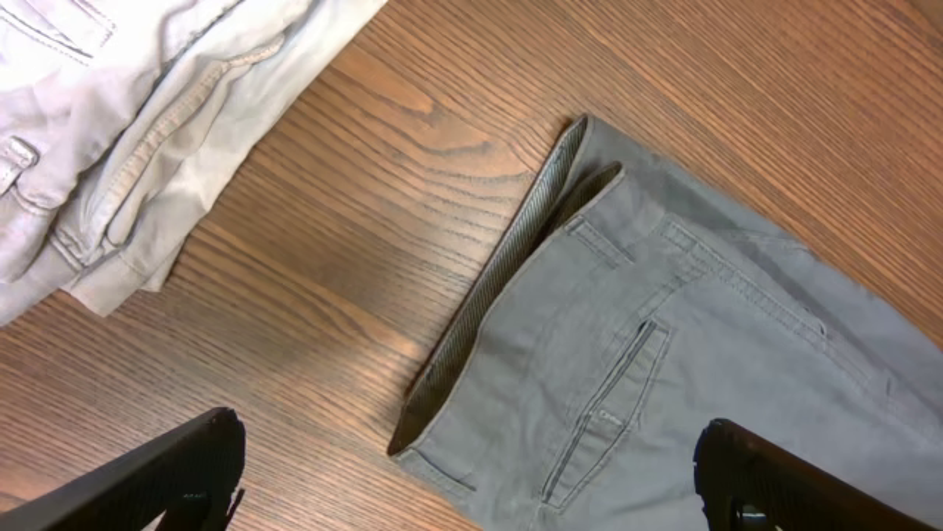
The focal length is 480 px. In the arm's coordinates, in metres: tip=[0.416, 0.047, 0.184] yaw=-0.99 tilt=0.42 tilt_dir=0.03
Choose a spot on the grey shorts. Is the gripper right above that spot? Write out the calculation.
Grey shorts: at (656, 317)
Going straight down, the gripper lands at: (396, 291)
Error right in the image ≈ 0.172 m
Error up in the image ≈ -0.021 m
Image right, in the arm's axes = (cos(yaw), sin(yaw)) = (cos(-0.99), sin(-0.99)) = (0.549, -0.836)
Image up, in the arm's axes = (-sin(yaw), cos(yaw)) = (0.836, 0.549)
Move = error right · image right + error up · image up = 0.172 · (0.549, -0.836) + (-0.021) · (0.836, 0.549) = (0.077, -0.155) m
Target = tip + move = (0.416, 0.047) + (0.077, -0.155) = (0.493, -0.108) m
Distance to move = √(0.077² + (-0.155)²) = 0.173 m
Lined up (within 0.02 m)? 0.173 ≥ 0.02, so no
